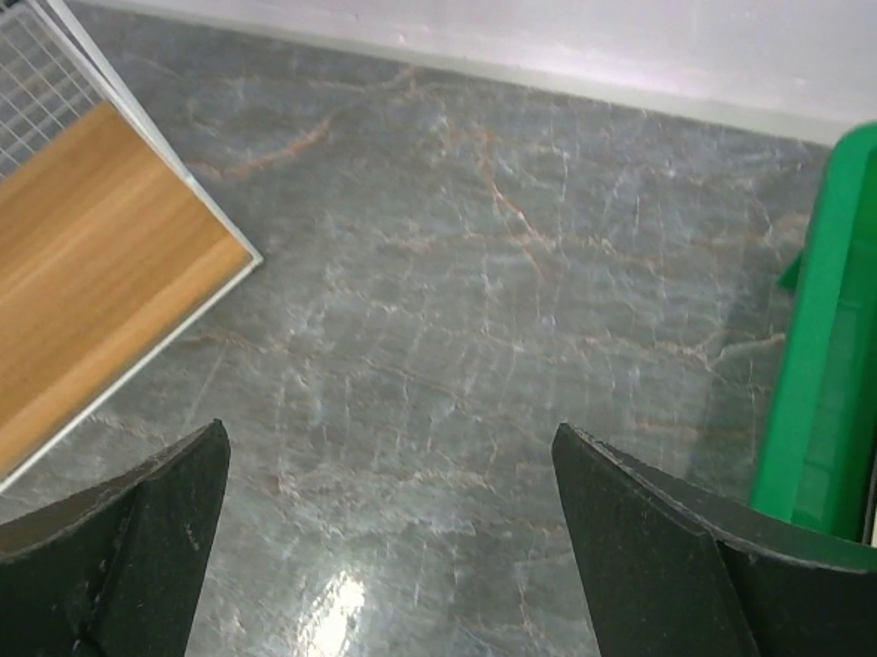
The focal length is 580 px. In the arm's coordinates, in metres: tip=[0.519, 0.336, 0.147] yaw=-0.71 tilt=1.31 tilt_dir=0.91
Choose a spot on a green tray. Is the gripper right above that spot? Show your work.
Green tray: pixel (812, 483)
Going straight down, the gripper lands at: (447, 522)
Offset right in the image: about 0.150 m
Offset up in the image: about 0.008 m
Image right, in the arm's axes = (cos(yaw), sin(yaw)) = (cos(-0.71), sin(-0.71)) = (0.758, -0.652)
Image up, in the arm's axes = (-sin(yaw), cos(yaw)) = (0.652, 0.758)
Move = offset right * image right + offset up * image up = 0.150 * (0.758, -0.652) + 0.008 * (0.652, 0.758) = (0.119, -0.092) m
Goal = tip + move = (0.519, 0.336) + (0.119, -0.092) = (0.638, 0.244) m
Distance to move = sqrt(0.119^2 + (-0.092)^2) = 0.150 m
Lined up (within 0.02 m)? 0.150 >= 0.02, so no
